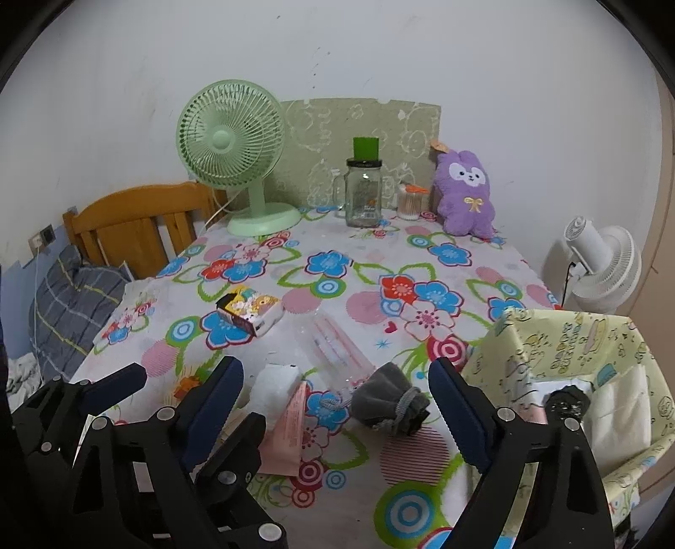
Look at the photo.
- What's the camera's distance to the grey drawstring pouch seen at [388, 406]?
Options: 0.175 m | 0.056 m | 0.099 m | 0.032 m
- 0.175 m
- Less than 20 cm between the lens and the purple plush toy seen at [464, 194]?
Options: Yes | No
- No
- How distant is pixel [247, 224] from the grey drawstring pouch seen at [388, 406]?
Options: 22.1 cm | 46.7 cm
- 46.7 cm
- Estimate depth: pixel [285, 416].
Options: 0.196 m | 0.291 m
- 0.196 m
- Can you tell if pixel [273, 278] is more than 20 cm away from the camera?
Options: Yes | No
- Yes
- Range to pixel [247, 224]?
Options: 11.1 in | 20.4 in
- 20.4 in
